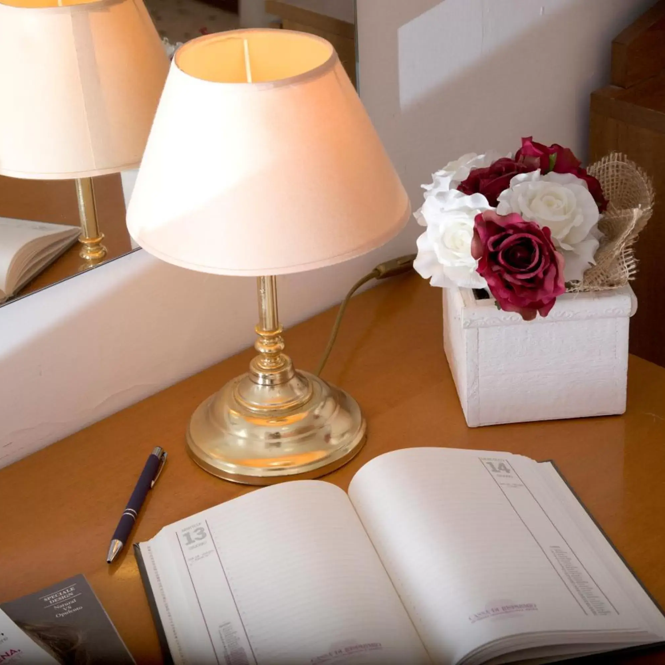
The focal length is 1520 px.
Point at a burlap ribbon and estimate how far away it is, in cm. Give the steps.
Position in the image: (617, 222)
Opposite edges: (605, 290), (629, 160)
Size in pixels = √((629 − 605)² + (290 − 160)²) = 132 px
Actual size ≈ 10.0 cm
Depth = focal length × actual size ÷ size in pixels = 1520 × 10.0 ÷ 132 = 115.2 cm
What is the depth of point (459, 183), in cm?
115.2
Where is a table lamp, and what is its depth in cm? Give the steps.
Position in the image: (266, 216)
Opposite edges: (254, 29), (278, 479)
Size in pixels = √((278 − 254)² + (479 − 29)²) = 451 px
Actual size ≈ 30.1 cm
Depth = focal length × actual size ÷ size in pixels = 1520 × 30.1 ÷ 451 = 101.4 cm
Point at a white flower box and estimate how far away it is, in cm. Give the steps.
Position in the image: (539, 358)
Opposite edges: (448, 360), (627, 352)
Size in pixels = √((627 − 448)² + (360 − 352)²) = 179 px
Actual size ≈ 13.8 cm
Depth = focal length × actual size ÷ size in pixels = 1520 × 13.8 ÷ 179 = 117.2 cm
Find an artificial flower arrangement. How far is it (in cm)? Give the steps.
Position in the image: (531, 224)
Opposite edges: (418, 238), (651, 212)
Size in pixels = √((651 − 418)² + (238 − 212)²) = 234 px
Actual size ≈ 17.2 cm
Depth = focal length × actual size ÷ size in pixels = 1520 × 17.2 ÷ 234 = 111.7 cm
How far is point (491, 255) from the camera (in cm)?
108.5
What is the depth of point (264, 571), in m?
1.033
